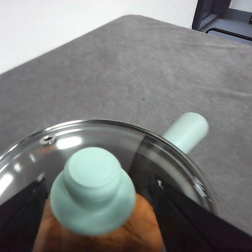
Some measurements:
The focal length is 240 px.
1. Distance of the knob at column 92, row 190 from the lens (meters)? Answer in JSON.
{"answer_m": 0.12}
